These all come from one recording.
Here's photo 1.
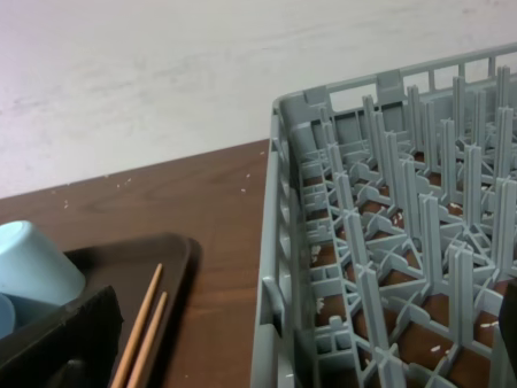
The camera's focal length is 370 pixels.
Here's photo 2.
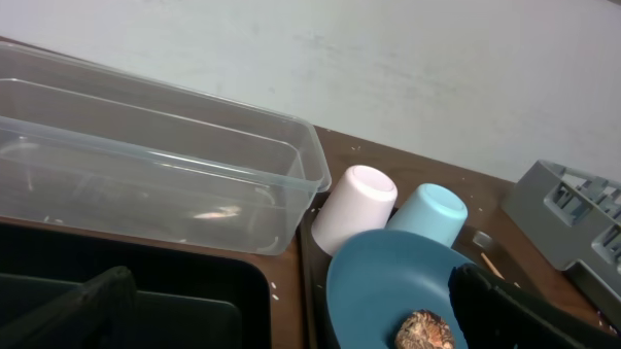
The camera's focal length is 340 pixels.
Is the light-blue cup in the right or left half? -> Right.
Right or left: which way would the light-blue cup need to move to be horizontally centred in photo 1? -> Right.
